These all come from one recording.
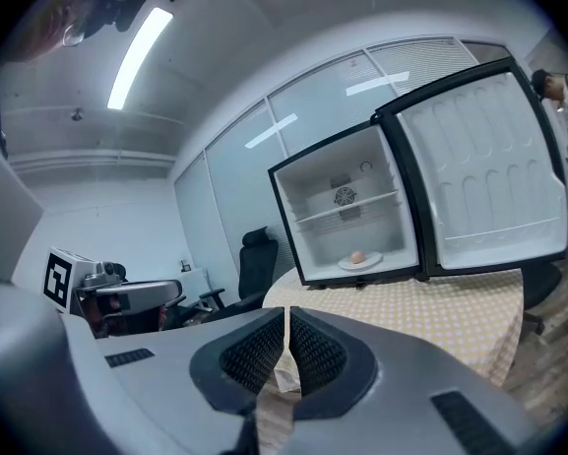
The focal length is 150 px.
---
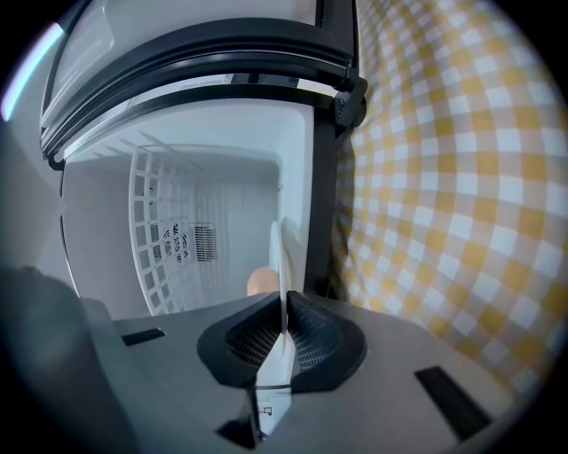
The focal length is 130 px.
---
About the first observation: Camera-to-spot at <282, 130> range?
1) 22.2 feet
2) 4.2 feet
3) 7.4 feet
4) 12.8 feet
2
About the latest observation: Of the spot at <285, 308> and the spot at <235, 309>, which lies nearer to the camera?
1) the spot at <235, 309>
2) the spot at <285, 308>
1
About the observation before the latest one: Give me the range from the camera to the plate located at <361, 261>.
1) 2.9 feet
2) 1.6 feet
2
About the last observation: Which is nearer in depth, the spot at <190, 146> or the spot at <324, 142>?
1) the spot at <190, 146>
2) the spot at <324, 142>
2
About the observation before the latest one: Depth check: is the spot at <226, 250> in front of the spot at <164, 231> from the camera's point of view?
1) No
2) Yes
2
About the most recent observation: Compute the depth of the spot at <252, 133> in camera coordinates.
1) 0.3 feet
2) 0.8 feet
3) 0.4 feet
3
